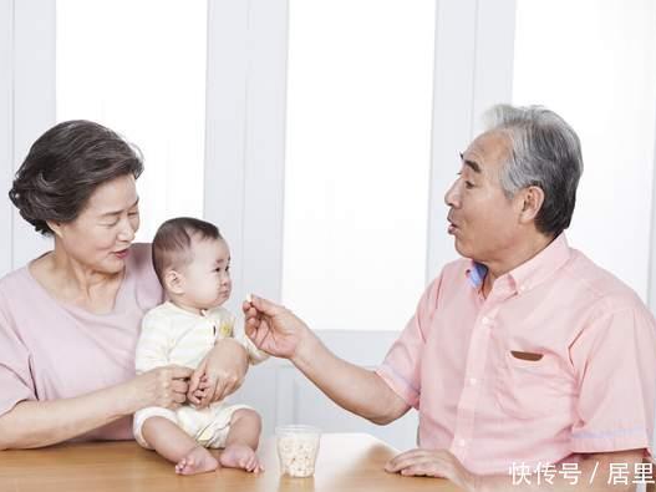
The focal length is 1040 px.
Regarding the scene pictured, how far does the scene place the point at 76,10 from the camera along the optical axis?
3492mm

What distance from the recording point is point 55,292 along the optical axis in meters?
2.20

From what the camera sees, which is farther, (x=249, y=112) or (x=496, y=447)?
(x=249, y=112)

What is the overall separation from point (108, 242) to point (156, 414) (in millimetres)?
411

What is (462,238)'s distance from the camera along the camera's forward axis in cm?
220

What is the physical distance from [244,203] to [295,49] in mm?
568

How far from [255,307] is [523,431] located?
605 millimetres

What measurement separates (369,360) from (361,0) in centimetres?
127

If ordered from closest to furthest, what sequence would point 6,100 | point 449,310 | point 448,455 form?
point 448,455
point 449,310
point 6,100

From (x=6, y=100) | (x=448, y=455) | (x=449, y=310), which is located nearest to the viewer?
(x=448, y=455)

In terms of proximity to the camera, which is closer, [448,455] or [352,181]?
[448,455]

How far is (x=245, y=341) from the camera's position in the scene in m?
2.18

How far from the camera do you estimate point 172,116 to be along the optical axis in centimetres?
355

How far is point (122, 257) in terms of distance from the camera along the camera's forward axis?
221cm

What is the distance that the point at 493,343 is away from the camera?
217 cm

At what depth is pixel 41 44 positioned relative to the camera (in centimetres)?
345

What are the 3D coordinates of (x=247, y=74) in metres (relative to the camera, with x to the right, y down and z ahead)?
(-0.28, -0.59, 3.55)

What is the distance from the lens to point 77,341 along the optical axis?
85.3 inches

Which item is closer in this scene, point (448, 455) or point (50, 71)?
point (448, 455)

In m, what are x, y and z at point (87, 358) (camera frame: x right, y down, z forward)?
(-0.50, 0.23, 2.16)

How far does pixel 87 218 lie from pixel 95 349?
0.28 m

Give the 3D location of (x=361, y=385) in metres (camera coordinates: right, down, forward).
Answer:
(0.07, 0.31, 2.31)

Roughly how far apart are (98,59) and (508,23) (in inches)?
56.5
